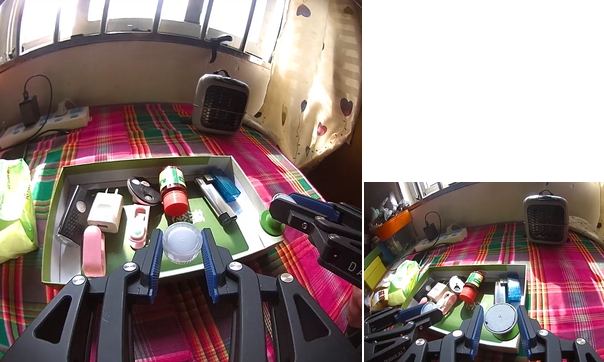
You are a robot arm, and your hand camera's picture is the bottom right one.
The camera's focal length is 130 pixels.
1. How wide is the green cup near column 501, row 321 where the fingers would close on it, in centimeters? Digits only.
3
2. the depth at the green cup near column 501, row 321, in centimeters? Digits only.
10
